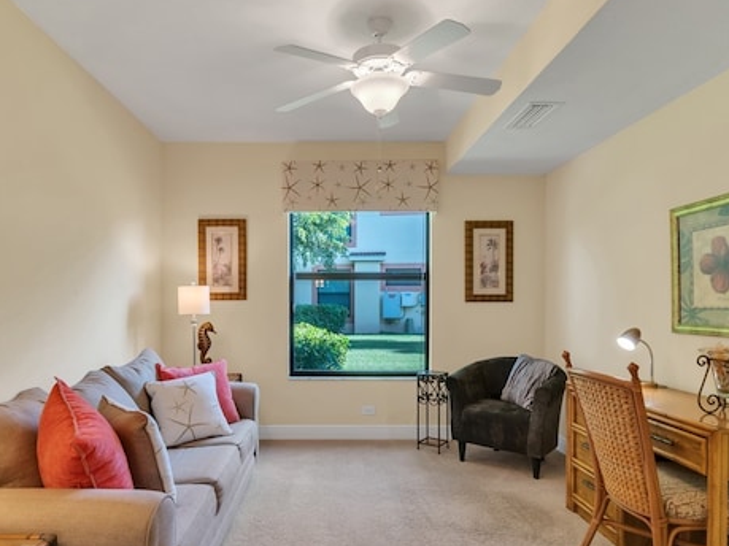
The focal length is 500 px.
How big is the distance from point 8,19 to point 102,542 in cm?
254

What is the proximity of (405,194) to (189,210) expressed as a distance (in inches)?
83.2

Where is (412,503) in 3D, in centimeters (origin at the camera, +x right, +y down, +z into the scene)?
(31, 153, 324)

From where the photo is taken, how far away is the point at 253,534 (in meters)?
2.73

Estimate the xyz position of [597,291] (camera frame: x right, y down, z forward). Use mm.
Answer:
(1821, 152, 4074)

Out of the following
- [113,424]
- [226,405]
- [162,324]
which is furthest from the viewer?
[162,324]

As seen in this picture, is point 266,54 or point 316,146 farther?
point 316,146

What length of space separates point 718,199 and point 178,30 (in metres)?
3.08

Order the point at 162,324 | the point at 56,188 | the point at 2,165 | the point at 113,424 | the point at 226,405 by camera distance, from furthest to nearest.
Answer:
the point at 162,324 → the point at 226,405 → the point at 56,188 → the point at 2,165 → the point at 113,424

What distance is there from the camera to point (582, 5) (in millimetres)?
2295

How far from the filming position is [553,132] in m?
3.74

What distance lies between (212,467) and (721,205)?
303 centimetres

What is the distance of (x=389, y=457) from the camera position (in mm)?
4187

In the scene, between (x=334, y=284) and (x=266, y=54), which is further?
(x=334, y=284)

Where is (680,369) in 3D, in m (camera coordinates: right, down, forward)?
(1.87, 0.58, 3.10)

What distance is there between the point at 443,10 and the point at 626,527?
2.77 m

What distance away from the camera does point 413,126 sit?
176 inches

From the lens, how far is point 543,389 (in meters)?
3.91

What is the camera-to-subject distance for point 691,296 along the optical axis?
302 centimetres

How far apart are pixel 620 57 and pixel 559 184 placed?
7.43ft

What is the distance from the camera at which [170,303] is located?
15.4 feet

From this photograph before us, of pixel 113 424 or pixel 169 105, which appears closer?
pixel 113 424

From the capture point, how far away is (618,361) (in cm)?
376
